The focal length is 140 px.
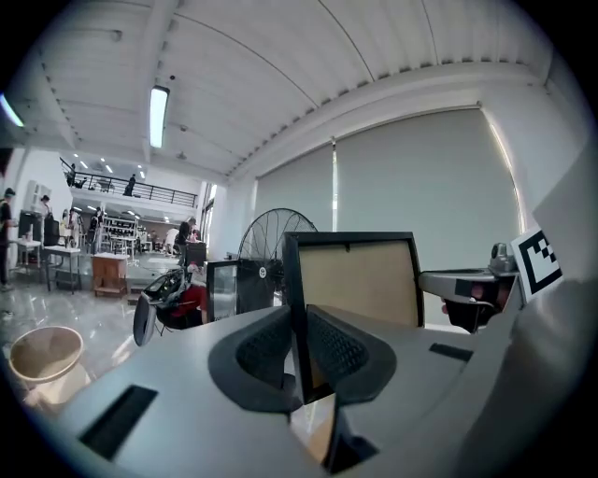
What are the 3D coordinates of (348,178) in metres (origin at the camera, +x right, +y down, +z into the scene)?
(0.581, -0.683, 1.548)

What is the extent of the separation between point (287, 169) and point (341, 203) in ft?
4.090

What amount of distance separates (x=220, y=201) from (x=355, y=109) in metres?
4.088

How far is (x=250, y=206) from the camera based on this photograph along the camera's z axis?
113.22 inches

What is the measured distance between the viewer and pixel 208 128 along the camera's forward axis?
1754 millimetres

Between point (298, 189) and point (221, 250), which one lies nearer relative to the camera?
point (298, 189)

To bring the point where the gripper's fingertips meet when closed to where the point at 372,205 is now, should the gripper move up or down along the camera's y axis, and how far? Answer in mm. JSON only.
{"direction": "up", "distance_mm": 372}

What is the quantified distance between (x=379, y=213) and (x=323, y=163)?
102.9 cm

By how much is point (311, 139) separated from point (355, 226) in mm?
1401

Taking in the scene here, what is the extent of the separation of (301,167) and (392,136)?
52.23 inches

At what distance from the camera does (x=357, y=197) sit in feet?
4.804

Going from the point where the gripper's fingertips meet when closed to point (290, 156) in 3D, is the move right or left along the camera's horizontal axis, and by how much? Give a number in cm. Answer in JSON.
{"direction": "left", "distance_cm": 14.8}

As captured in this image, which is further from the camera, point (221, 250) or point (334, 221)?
point (221, 250)

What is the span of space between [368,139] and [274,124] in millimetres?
1423

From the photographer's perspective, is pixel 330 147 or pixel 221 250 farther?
pixel 221 250

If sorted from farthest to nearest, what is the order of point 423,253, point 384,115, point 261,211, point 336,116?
point 261,211
point 336,116
point 384,115
point 423,253

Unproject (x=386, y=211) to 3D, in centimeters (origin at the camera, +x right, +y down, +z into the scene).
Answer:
(86.0, -24.8, 125.1)

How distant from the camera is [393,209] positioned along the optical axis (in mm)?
1205

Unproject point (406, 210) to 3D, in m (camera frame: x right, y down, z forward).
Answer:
(1.006, -0.244, 1.120)

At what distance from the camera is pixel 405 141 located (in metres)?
1.113

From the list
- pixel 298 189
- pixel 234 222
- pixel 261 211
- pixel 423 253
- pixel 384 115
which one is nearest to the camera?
pixel 423 253

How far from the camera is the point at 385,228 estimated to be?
4.085ft

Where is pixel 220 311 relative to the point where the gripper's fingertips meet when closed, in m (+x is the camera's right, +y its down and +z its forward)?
(-0.743, 0.648, 1.028)

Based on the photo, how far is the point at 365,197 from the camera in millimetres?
1399

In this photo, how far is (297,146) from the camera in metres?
1.978

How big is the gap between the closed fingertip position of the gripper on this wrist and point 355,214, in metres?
1.518

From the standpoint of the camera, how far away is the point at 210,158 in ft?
8.514
